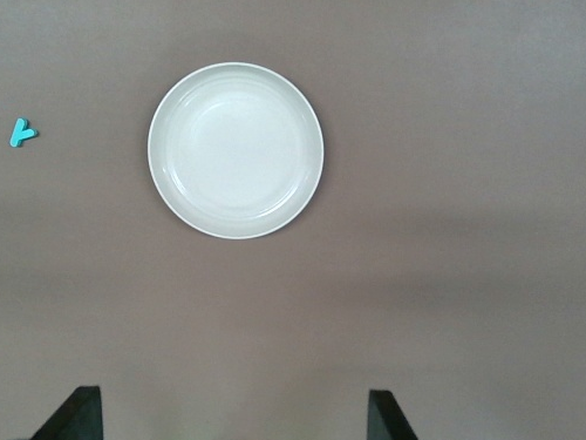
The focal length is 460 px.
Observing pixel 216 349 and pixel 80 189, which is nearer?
pixel 80 189

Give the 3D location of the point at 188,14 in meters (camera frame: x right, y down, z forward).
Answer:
(-0.115, -0.223, 0.493)

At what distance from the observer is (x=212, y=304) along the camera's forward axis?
22.97 inches

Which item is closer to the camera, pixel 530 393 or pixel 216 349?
pixel 216 349

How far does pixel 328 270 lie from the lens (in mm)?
578

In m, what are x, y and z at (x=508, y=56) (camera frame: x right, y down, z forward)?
(0.240, -0.182, 0.523)

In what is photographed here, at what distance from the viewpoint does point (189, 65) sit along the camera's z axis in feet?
1.66

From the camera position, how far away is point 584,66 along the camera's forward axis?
0.53 m

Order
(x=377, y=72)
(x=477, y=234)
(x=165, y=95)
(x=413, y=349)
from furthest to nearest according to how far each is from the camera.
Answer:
(x=413, y=349)
(x=477, y=234)
(x=377, y=72)
(x=165, y=95)

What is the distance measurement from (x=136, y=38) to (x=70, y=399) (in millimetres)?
457

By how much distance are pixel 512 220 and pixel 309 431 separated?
39.7 cm

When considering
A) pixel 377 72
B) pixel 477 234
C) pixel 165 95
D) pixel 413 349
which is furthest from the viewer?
pixel 413 349

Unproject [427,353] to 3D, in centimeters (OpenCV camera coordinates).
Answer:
(18.1, 18.1, 61.7)

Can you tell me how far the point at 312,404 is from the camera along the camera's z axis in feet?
2.07

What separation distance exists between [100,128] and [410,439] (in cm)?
50.4

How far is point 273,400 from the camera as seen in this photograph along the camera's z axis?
0.62 m

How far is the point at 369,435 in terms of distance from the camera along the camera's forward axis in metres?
0.14

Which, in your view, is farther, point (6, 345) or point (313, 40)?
point (6, 345)

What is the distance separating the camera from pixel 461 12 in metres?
0.51

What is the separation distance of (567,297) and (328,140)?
14.88 inches

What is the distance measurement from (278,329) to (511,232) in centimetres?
31.9

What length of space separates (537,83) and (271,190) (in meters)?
0.33

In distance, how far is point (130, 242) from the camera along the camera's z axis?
55.6 cm
